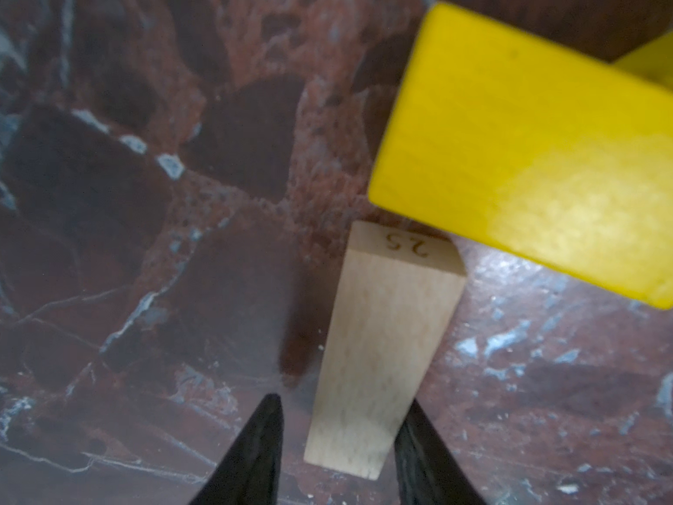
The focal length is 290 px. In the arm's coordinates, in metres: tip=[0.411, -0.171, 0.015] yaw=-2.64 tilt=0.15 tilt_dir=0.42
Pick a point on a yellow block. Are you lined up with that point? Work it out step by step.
Yellow block: at (540, 153)
Where the gripper would land: (340, 397)
Gap right in the picture ≈ 0.033 m
Gap up in the picture ≈ 0.080 m
Picture right, in the arm's axes = (cos(yaw), sin(yaw)) = (cos(-2.64), sin(-2.64)) = (-0.877, -0.481)
Picture up, in the arm's axes = (-sin(yaw), cos(yaw)) = (0.481, -0.877)
Move = gap right × picture right + gap up × picture up = 0.033 × (-0.877, -0.481) + 0.080 × (0.481, -0.877) = (0.010, -0.086) m
Target = tip + move = (0.411, -0.171) + (0.010, -0.086) = (0.421, -0.257) m
Length of the move = √(0.010² + (-0.086)²) = 0.087 m
Lined up (within 0.02 m)? 0.087 ≥ 0.02, so no
